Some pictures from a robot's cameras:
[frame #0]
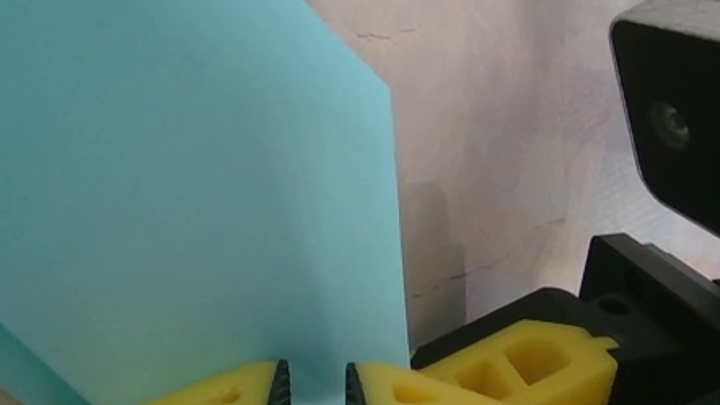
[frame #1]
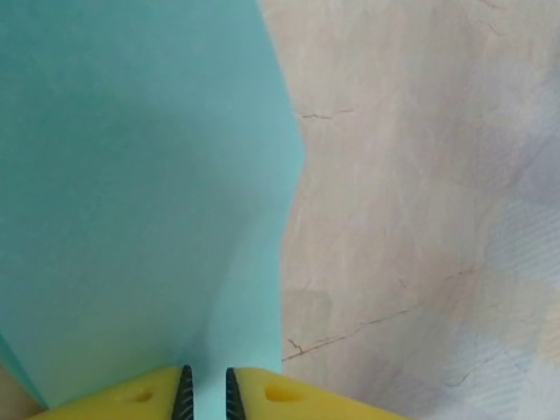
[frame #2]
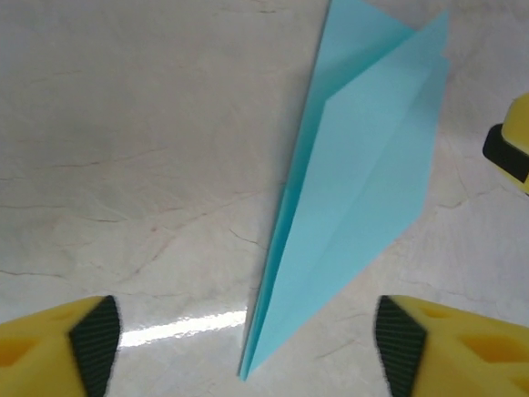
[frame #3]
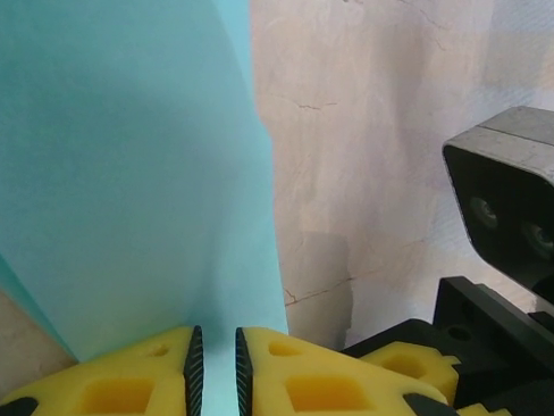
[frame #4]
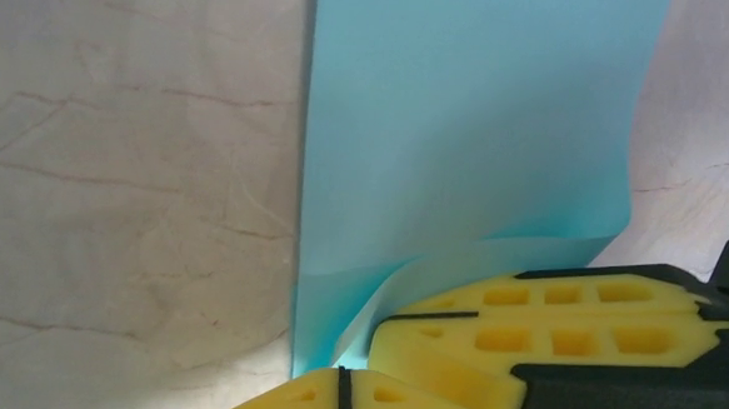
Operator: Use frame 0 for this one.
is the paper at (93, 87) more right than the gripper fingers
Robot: No.
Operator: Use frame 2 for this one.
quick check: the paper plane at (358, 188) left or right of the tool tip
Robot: right
